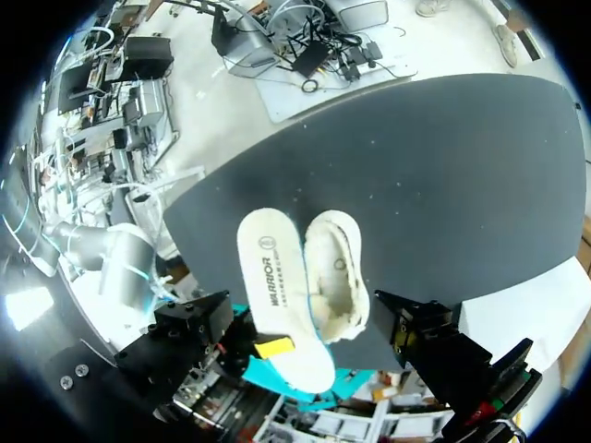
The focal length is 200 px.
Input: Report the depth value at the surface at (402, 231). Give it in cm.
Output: The depth is 26.4cm.
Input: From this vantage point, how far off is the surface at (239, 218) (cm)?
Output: Somewhere near 39.2cm.
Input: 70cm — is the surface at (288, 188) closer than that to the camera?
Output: Yes
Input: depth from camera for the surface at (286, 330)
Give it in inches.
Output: The camera is 7.3in from the surface at (286, 330).
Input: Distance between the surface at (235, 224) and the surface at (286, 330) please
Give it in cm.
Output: Close to 28.0cm.
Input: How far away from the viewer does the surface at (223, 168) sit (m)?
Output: It's 0.354m away.
